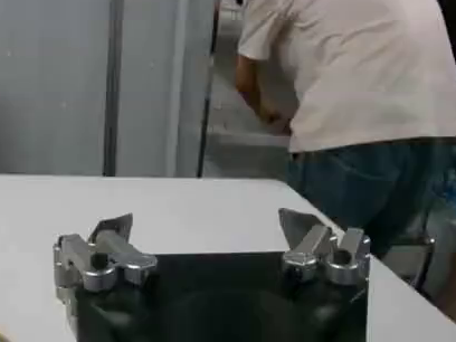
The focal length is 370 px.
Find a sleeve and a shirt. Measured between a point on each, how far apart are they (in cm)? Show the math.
Sleeve: pixel (266, 3), depth: about 88.7 cm
Shirt: pixel (341, 7), depth: about 72.7 cm
Difference in the image plane: about 13.7 cm
Depth difference = 88.7 - 72.7 = 16.0 cm
Straight-line distance = sqrt(difference in the image plane^2 + depth difference^2) = sqrt(13.7^2 + 16.0^2) = 21.1 cm
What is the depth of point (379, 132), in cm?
65.7
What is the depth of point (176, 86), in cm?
174.8
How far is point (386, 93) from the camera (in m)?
0.659
